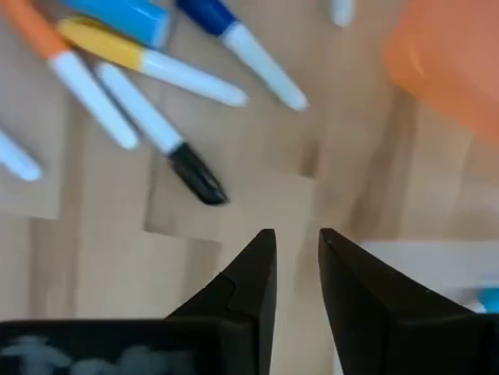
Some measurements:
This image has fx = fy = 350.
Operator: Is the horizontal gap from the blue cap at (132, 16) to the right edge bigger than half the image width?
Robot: Yes
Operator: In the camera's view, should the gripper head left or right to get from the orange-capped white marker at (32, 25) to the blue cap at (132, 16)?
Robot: Right
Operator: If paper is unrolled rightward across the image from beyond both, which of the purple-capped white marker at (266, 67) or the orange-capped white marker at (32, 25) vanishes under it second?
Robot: The purple-capped white marker
